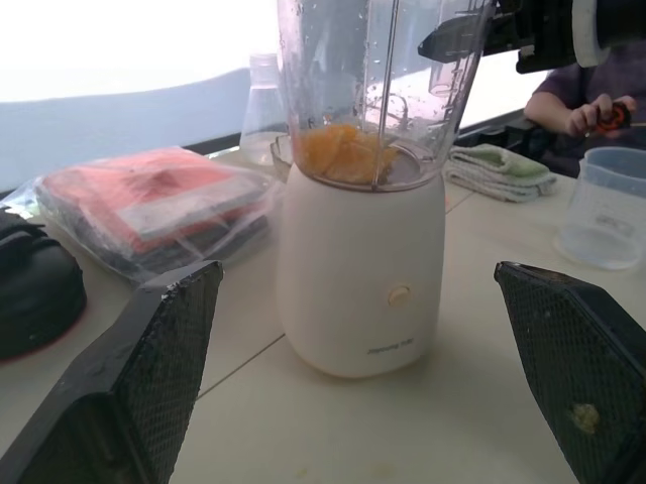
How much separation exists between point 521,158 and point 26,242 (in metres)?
0.645

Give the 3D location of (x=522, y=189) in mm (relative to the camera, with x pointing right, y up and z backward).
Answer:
(294, 79, -572)

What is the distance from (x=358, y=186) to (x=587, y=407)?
186mm

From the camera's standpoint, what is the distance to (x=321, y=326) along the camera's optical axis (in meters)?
0.286

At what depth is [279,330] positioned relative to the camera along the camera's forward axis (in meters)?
0.352

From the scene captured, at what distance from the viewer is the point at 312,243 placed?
10.49 inches

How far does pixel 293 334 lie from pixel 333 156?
147mm

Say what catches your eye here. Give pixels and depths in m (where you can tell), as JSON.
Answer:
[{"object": "small clear beaker", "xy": [606, 208]}, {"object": "yellow-orange glossy orange segments", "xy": [343, 152], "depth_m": 0.231}]

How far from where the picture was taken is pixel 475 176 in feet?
1.951

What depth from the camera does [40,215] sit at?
509mm

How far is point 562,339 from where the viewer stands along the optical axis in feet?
0.240

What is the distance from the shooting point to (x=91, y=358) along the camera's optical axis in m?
0.060

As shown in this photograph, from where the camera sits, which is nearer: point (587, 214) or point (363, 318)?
point (363, 318)

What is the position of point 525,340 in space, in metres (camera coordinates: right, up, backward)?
(0.045, -0.022, -0.087)

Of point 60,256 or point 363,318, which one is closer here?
point 363,318

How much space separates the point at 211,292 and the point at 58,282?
1.097 feet

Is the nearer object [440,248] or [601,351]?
[601,351]

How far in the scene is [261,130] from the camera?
0.644m
